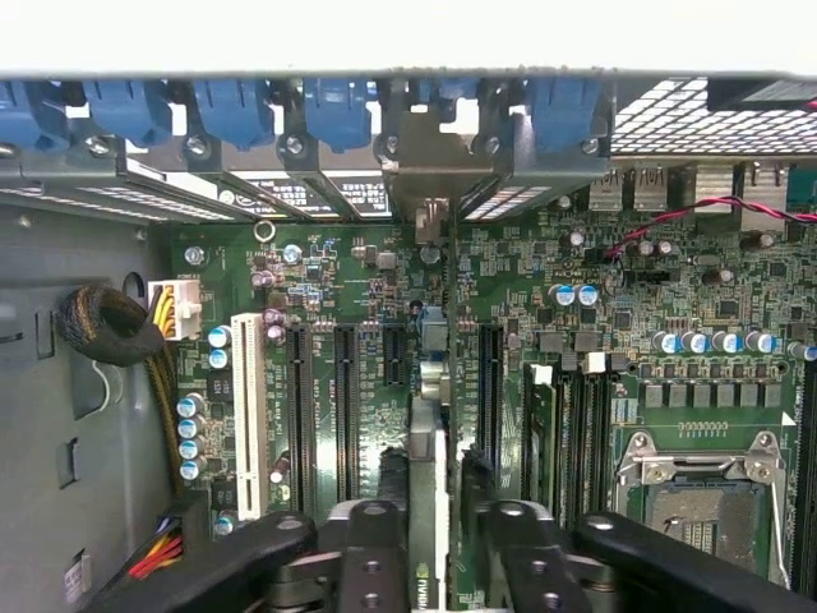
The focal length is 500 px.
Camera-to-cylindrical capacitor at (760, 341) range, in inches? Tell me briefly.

Maybe 8.3 inches.

